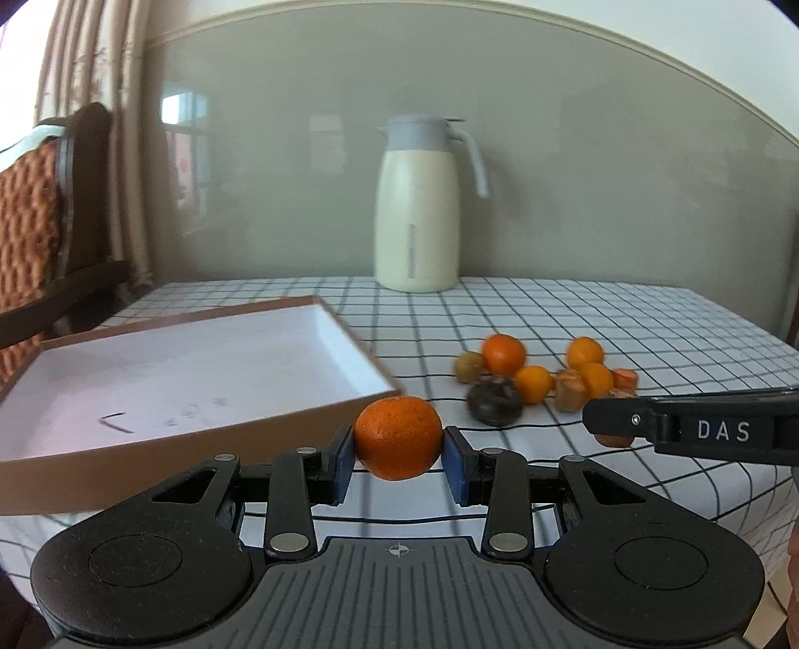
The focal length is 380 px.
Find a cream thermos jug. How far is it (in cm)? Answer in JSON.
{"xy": [417, 210], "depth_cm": 51.3}
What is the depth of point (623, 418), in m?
0.134
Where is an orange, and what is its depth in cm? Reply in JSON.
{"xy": [398, 433], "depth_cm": 13.5}
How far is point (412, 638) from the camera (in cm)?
4.0
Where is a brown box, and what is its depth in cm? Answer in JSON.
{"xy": [104, 413], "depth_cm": 24.3}
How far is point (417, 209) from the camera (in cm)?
51.2
